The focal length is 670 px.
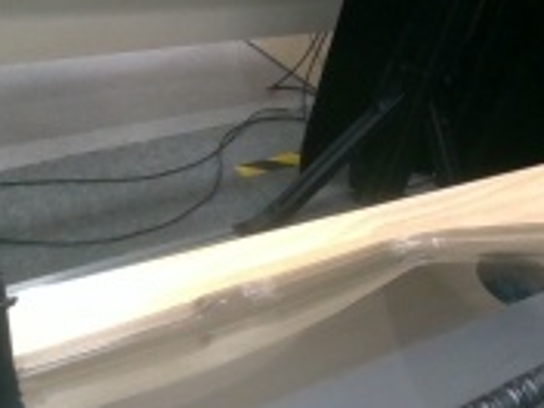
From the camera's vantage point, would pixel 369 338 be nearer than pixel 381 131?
Yes

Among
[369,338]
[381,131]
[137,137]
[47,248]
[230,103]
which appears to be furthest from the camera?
[230,103]

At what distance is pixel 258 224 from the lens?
4.755 ft

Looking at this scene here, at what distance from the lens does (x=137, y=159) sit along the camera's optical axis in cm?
158.6

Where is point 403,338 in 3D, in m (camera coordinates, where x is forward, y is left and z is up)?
(0.277, -0.054, -0.056)

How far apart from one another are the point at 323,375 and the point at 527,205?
232 millimetres

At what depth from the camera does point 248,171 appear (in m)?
1.65

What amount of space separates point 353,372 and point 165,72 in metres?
1.81

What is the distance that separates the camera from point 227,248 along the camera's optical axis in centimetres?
32.6

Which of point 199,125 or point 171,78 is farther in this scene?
point 171,78

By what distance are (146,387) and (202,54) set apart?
192.9 cm

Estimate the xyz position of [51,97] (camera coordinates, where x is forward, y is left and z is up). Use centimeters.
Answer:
(171.1, 56.9, 27.2)

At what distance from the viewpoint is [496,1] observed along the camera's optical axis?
1.33 metres

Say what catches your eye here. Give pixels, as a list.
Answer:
- smooth transparent lid (310,369)

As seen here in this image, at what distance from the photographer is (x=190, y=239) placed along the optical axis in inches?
54.39

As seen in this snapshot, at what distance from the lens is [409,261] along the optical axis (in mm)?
352

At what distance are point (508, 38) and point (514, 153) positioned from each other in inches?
9.01

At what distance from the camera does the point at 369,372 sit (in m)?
0.25
